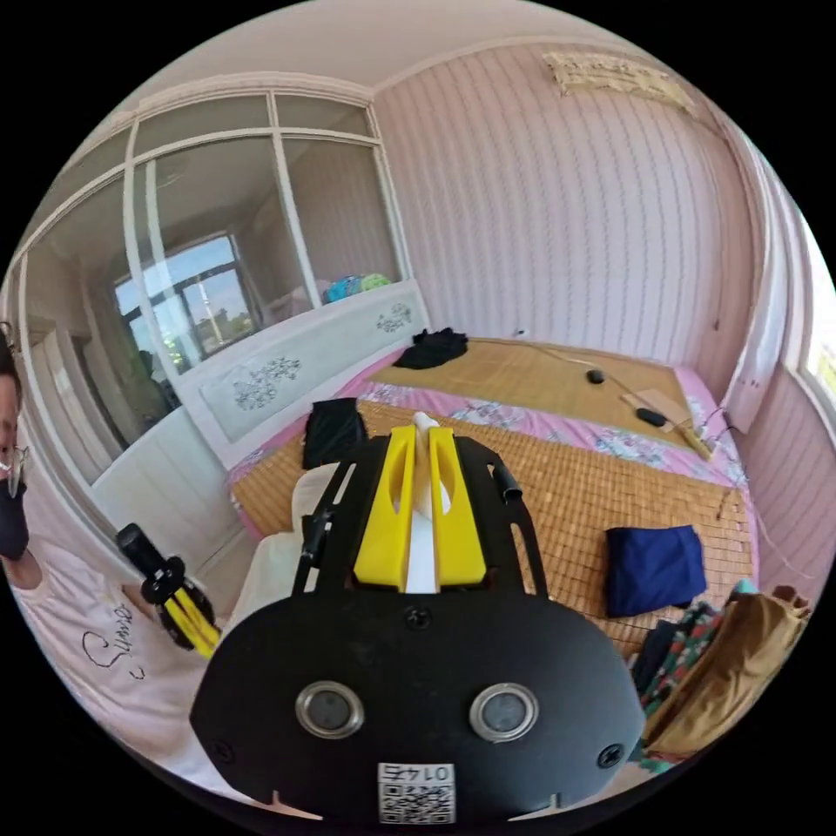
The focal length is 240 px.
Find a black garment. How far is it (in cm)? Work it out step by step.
Pixel: (335, 428)
Endpoints: (305, 437), (363, 423)
Size in the image = sqrt((363 - 305)^2 + (437 - 423)^2) = 60 px
Physical size: about 23.1 cm
Depth = focal length * physical size / size in the image = 240 * 23.1 / 60 = 92.4 cm
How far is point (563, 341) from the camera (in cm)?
126.1
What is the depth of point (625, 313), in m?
0.931
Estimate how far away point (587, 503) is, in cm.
52.8
